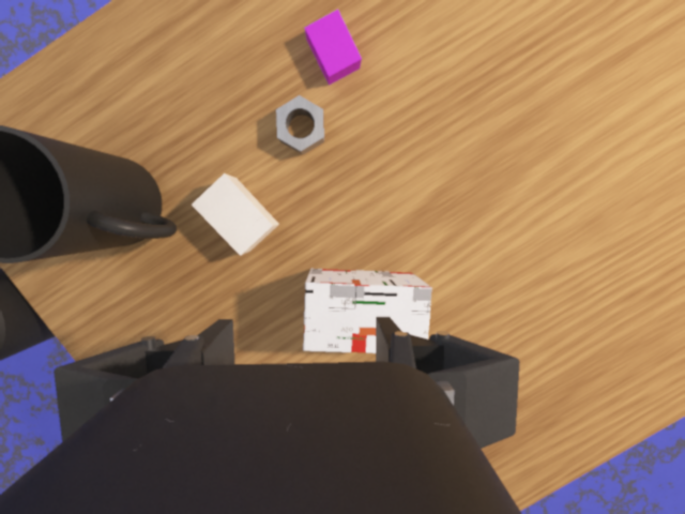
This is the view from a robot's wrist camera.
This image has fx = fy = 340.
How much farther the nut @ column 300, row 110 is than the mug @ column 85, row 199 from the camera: 8 centimetres.
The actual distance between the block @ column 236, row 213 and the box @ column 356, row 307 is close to 12 centimetres.
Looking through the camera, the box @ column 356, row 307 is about 26 centimetres away.
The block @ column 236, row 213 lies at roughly 28 centimetres from the camera.
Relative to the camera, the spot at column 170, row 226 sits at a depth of 26 centimetres.
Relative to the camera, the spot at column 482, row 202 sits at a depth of 32 centimetres.
